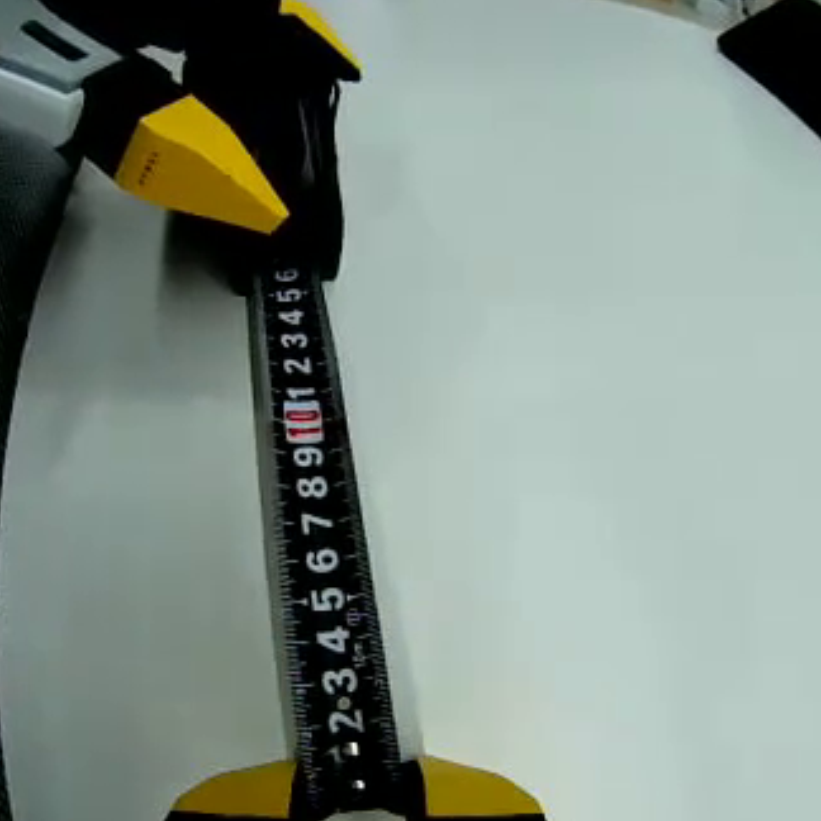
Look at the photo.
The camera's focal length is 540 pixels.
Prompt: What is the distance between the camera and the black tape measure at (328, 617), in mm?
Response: 120

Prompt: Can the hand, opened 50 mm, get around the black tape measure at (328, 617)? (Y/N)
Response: Y

